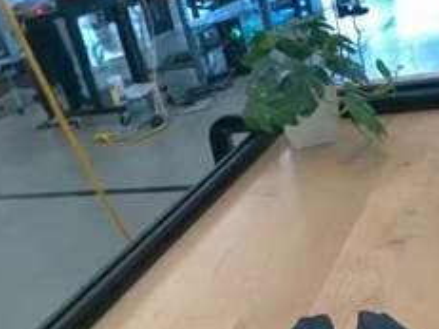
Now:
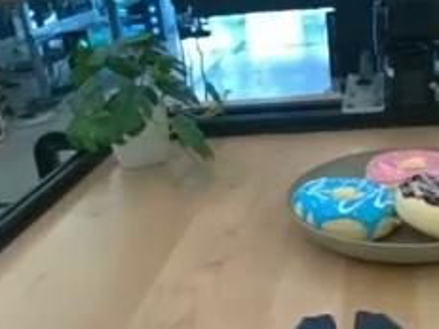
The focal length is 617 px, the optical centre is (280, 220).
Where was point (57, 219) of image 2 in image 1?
[236, 199]
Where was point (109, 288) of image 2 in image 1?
[292, 265]
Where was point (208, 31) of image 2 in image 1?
[365, 8]
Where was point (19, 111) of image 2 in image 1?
[179, 99]
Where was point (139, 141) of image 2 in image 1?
[311, 121]
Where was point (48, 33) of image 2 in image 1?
[203, 23]
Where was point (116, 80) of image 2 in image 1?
[287, 62]
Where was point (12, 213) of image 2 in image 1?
[193, 196]
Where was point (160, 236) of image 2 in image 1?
[337, 215]
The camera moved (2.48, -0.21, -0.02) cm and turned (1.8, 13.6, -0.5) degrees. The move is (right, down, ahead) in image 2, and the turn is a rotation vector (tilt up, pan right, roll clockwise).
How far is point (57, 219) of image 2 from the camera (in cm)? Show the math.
Same point in image 1: (236, 199)
Lens distortion: small
Without the rotation = (236, 199) rotated by (-1.8, -13.6, 0.5) degrees = (84, 217)
Shift in x = 84 - 57 = 27 px
Pixels from centre = 84 - 280 = -196 px
Depth = (focal length * move right - pixels from centre * move ahead) / shift = (617 * 2.48 - (-196) * (-0.02)) / 27 = (1530.16 - 3.92) / 27 = 1526.24 / 27 = 56.5 cm
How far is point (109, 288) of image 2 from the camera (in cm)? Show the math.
Same point in image 1: (292, 265)
Lens distortion: small
Without the rotation = (292, 265) rotated by (-1.8, -13.6, 0.5) degrees = (143, 285)
Shift in x = 143 - 109 = 34 px
Pixels from centre = 143 - 280 = -137 px
Depth = (focal length * move right - pixels from centre * move ahead) / shift = (617 * 2.48 - (-137) * (-0.02)) / 34 = (1530.16 - 2.74) / 34 = 1527.42 / 34 = 44.9 cm
